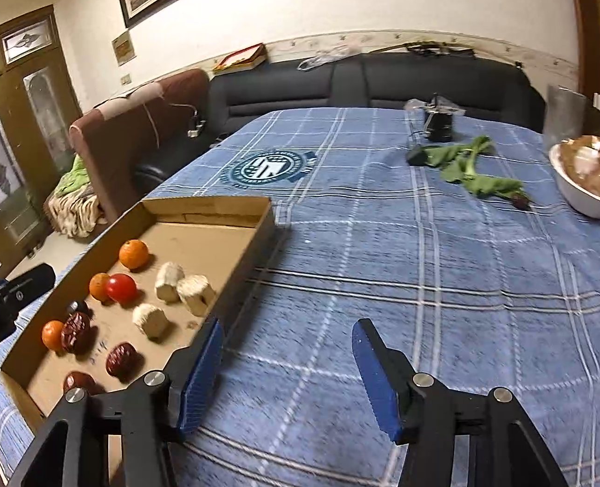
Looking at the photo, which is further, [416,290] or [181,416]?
[416,290]

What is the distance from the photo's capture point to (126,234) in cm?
32.8

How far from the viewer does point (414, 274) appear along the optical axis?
0.772 ft

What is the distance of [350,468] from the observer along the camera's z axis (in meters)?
0.126

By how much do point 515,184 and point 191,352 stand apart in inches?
15.99

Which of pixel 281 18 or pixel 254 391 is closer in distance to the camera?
pixel 254 391

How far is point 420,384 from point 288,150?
0.472 meters

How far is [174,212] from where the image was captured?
0.344 m

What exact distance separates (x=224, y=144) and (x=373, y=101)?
916mm

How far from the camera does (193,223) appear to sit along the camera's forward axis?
0.346 m

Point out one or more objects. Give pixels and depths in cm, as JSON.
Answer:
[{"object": "blue tabletop", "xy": [429, 263], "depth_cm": 24.1}]

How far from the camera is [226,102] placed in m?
1.501

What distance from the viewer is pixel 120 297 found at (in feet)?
0.777

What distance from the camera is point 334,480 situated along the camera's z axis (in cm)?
12.1

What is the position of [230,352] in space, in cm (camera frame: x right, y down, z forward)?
(-5.3, 8.4, 20.2)

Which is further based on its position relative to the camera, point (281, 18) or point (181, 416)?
point (281, 18)

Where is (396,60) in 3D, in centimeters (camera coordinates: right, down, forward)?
(45.9, -85.2, 108.1)

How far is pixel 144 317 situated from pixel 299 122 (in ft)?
1.762
